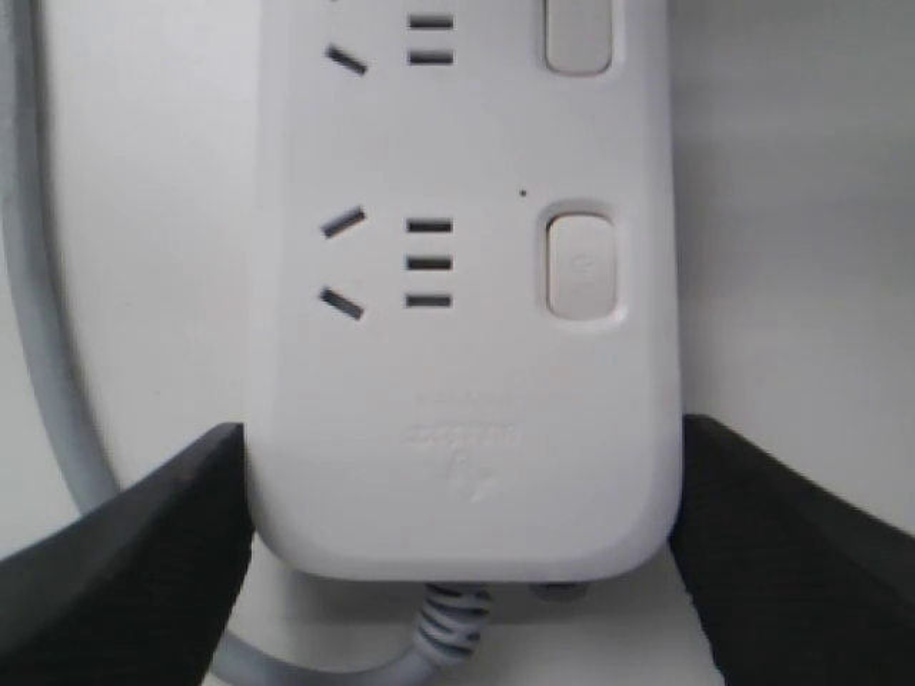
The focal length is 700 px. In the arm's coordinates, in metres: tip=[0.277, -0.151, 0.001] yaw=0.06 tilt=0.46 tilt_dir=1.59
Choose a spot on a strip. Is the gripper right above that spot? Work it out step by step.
Strip: pixel (458, 430)
Going straight down, the gripper lands at: (464, 498)
Offset right in the image ≈ -0.001 m
Offset up in the image ≈ 0.012 m
Image right, in the arm's axes = (cos(yaw), sin(yaw)) = (cos(0.06), sin(0.06)) = (0.998, 0.060)
Image up, in the arm's axes = (-sin(yaw), cos(yaw)) = (-0.060, 0.998)
Move = offset right × image right + offset up × image up = -0.001 × (0.998, 0.060) + 0.012 × (-0.060, 0.998) = (-0.002, 0.012) m
Goal = tip + move = (0.277, -0.151) + (-0.002, 0.012) = (0.275, -0.139) m
Length of the move = √((-0.002)² + 0.012²) = 0.012 m
Lined up (within 0.02 m)? 0.012 < 0.02, so yes
